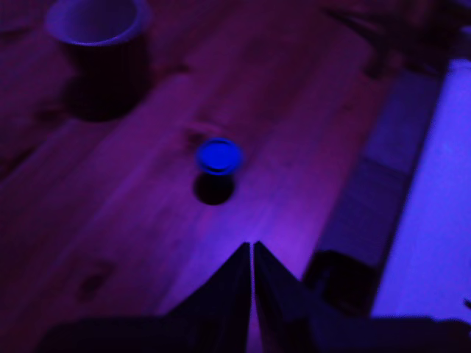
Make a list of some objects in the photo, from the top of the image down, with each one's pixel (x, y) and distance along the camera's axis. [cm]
1. dark cup: [110, 78]; 31.0 cm
2. blue bottle cap: [218, 156]; 27.7 cm
3. dark cup: [218, 159]; 27.5 cm

